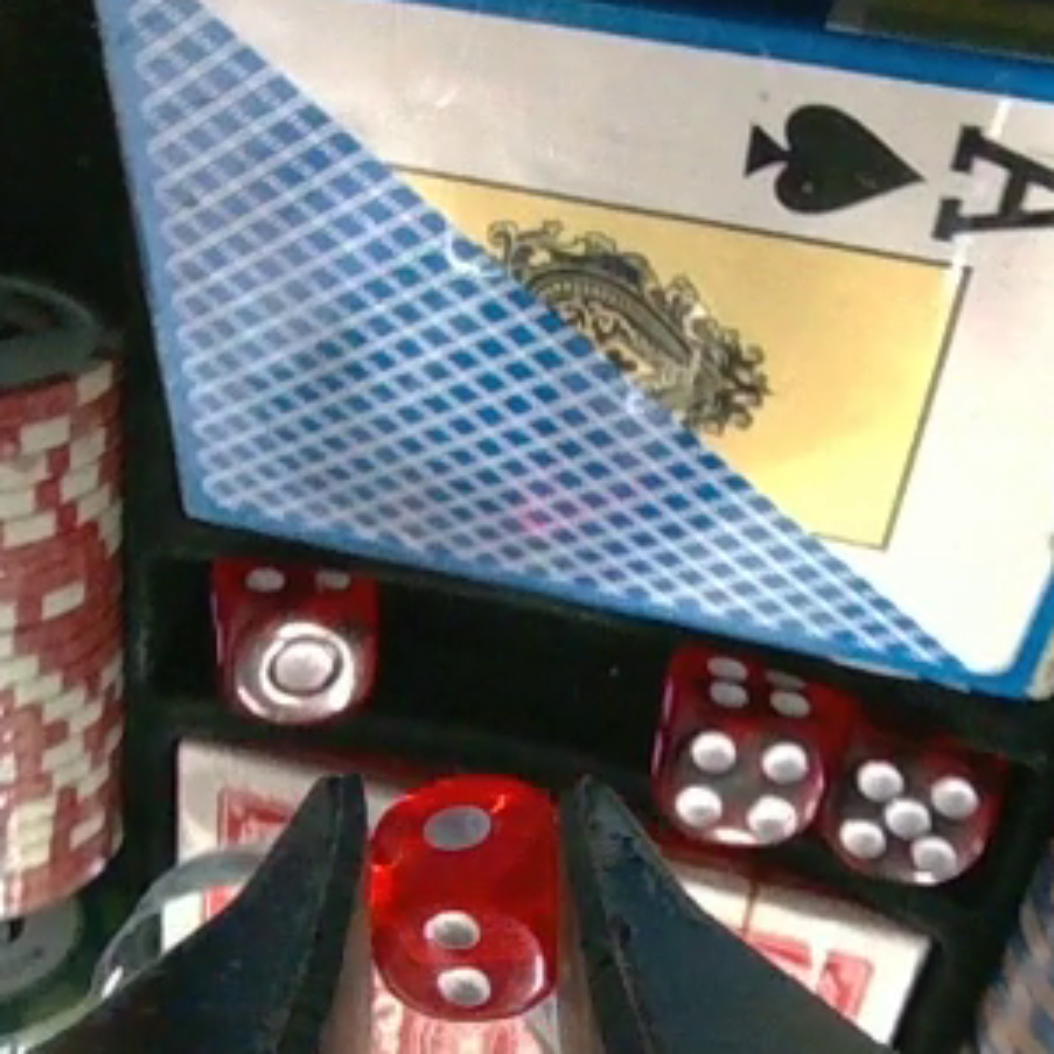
Q1. Please work out how wide the red die at (292, 614) is. Use mm.
A1. 17 millimeters

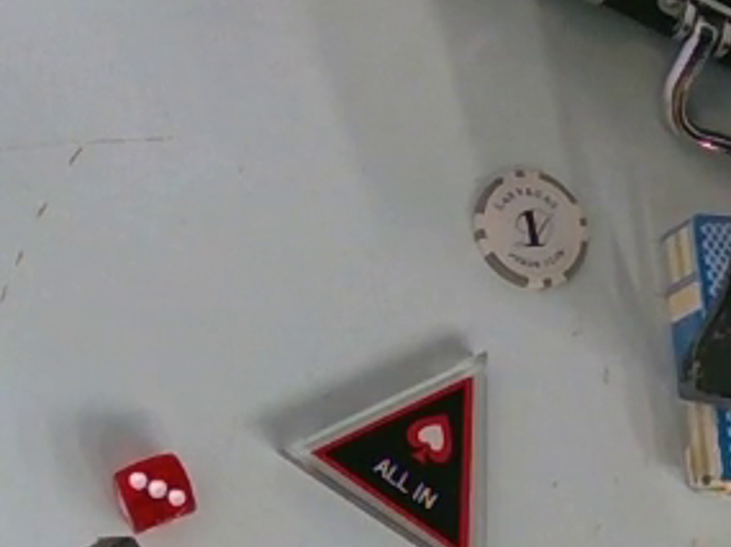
Q2. Please work out how wide the white chip at (529, 214) is. Use mm.
A2. 39 millimeters

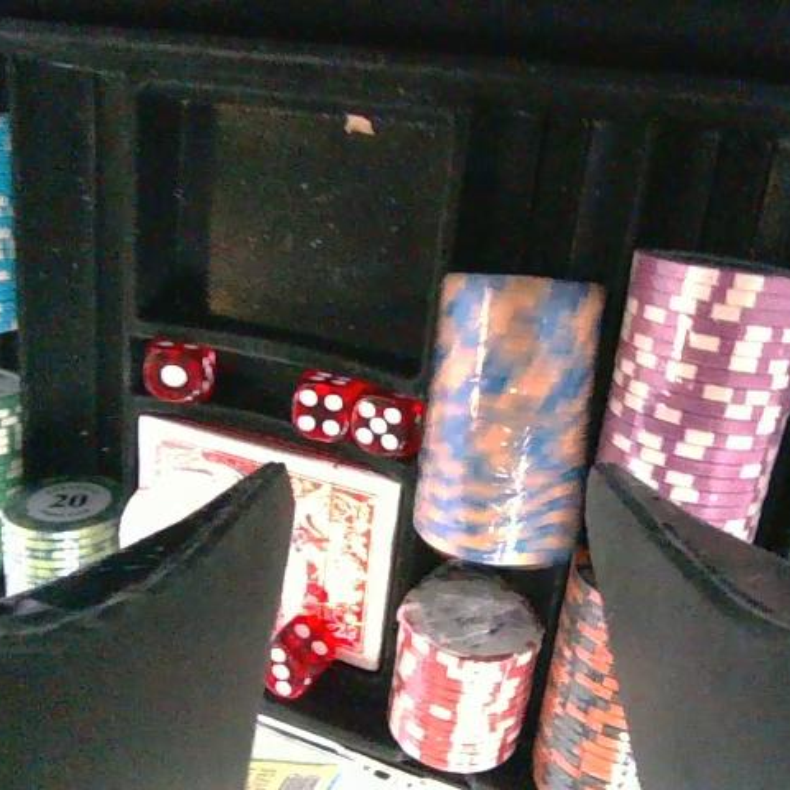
Q3. Please work out how wide the die at (180, 362) is. Use mm.
A3. 21 millimeters

